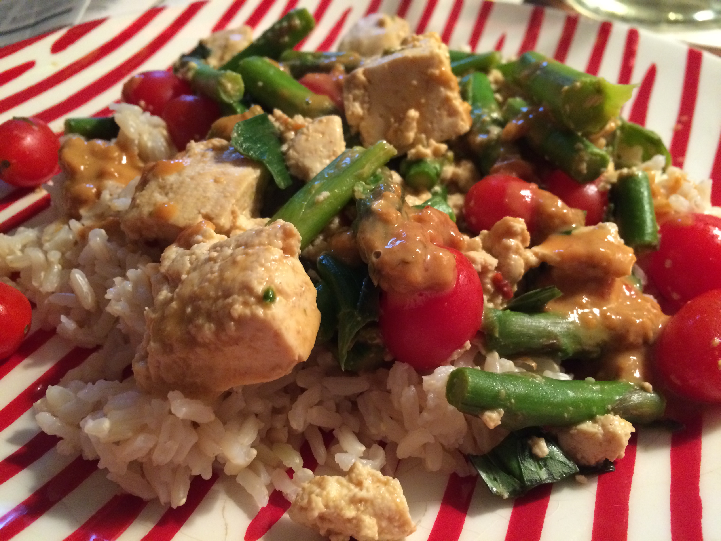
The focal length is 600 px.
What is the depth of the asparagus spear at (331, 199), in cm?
16.2
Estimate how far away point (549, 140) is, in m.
0.185
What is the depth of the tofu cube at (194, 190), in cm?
17.1
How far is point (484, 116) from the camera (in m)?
0.255
